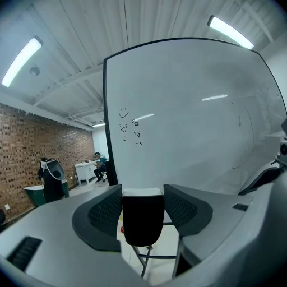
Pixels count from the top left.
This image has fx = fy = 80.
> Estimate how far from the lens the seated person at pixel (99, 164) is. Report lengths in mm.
3032
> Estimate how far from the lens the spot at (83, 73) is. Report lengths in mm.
1268
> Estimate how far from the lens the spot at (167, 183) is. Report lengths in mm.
285
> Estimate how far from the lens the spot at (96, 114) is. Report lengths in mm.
3248
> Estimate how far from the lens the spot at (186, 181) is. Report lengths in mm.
269
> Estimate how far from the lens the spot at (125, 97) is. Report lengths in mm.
316
